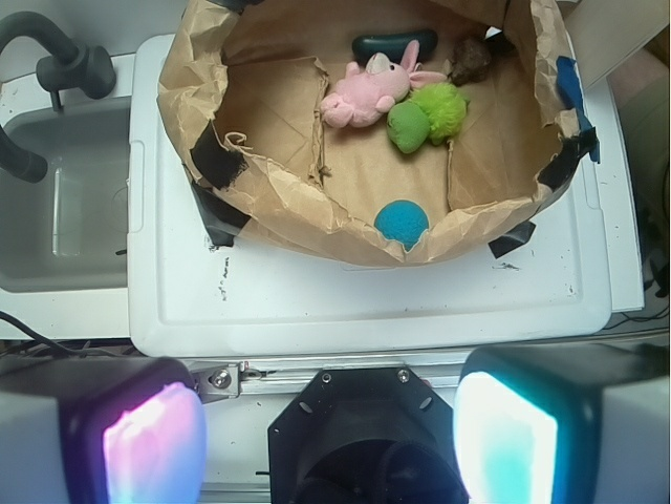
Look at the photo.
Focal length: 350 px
distance from camera to the white table near (367, 305): 11.2 inches
the sink near (63, 201) depth from viewpoint: 15.3 inches
estimated depth of point (240, 437): 11.3 inches
depth reading for point (64, 291): 12.4 inches
farther one between point (146, 91) and the blue ball near (401, 223): Point (146, 91)
point (558, 135) depth (from camera): 6.8 inches
true distance the sink near (63, 201) to the blue ball near (401, 223): 15.3 inches
